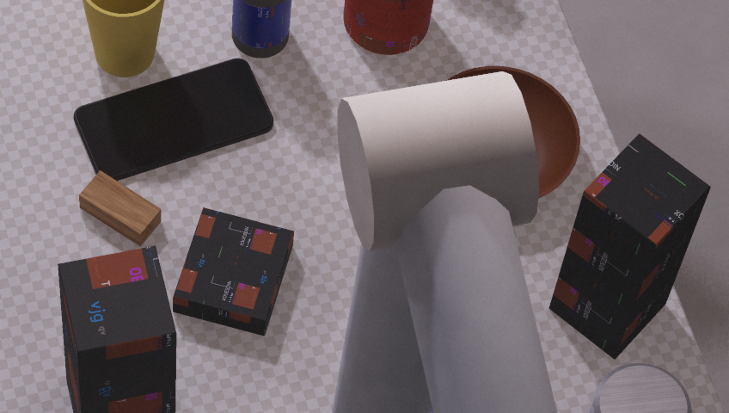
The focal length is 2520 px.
> How far into the scene is the block @ (119,208), counting from the camera in cm? Digits only.
203
> What distance is the spot at pixel (401,126) from the camera at in cm? Digits only.
131
> Find the distance between the phone @ (174,120) and the camera. Use cm. Digits only.
208
> quick q: the spot at pixel (132,305) farther from cam than the spot at pixel (384,81)?
no
